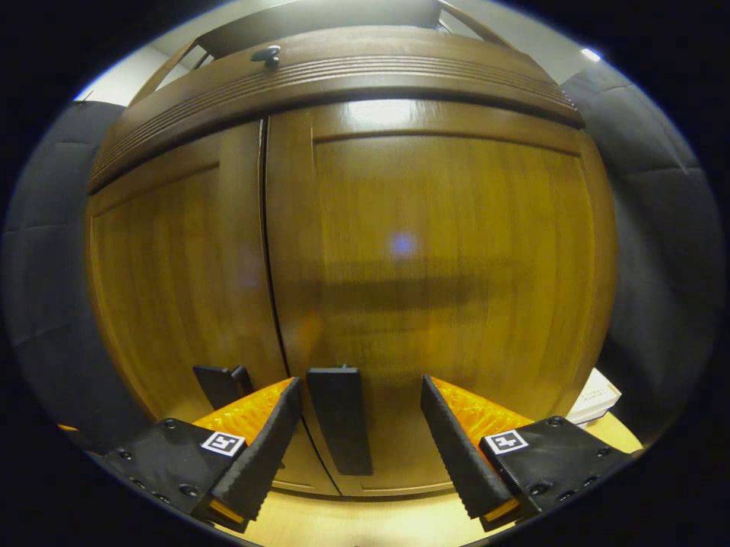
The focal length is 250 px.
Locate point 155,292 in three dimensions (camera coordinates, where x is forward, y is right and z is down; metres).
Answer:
(0.148, -0.174, 0.016)

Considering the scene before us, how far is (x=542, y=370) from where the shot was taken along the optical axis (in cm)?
15.4

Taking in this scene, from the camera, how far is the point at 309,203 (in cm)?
13.7

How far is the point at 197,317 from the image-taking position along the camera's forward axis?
0.151 m

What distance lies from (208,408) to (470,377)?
0.241m

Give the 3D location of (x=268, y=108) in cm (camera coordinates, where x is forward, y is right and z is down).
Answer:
(12.9, -6.9, -13.7)

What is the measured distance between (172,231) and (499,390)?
0.961ft

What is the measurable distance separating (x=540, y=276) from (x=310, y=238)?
157 mm

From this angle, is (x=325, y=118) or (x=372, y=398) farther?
(x=372, y=398)

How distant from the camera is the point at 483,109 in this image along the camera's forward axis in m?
0.122

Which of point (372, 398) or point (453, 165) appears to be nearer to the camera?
point (453, 165)

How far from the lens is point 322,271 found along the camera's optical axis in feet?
0.472

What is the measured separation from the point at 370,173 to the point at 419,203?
35 mm

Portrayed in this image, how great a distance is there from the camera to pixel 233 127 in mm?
130

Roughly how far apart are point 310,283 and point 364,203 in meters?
0.063

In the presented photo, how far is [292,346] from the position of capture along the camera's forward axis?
0.502ft

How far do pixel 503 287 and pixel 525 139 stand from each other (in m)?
0.125

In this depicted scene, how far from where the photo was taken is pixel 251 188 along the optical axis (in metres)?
0.136

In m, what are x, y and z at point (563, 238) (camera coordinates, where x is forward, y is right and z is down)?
(0.135, 0.146, -0.031)

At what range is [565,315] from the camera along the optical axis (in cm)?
14.6
